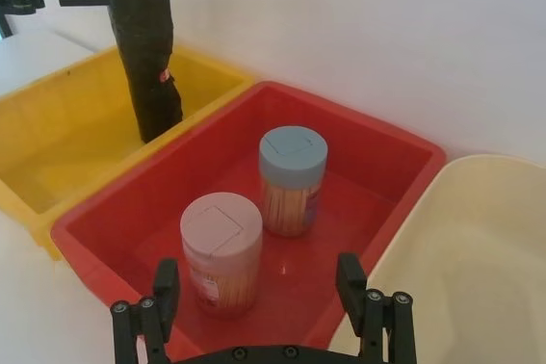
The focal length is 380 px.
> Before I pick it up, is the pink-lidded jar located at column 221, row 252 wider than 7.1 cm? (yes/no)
no
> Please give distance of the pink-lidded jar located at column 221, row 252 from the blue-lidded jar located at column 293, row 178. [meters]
0.083
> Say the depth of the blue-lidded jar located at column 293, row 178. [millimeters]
266
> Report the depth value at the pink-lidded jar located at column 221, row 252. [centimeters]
21.2
